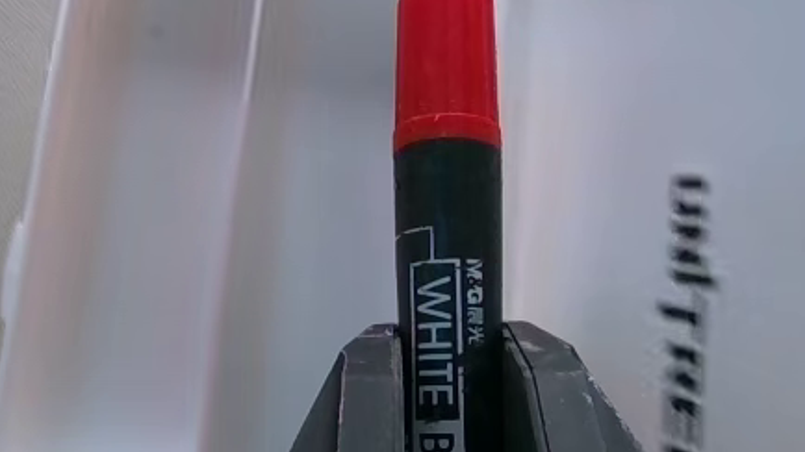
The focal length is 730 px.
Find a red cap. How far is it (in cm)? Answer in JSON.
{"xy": [447, 99], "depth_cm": 10.5}
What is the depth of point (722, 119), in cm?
11.8
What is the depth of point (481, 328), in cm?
10.6
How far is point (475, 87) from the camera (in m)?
0.106
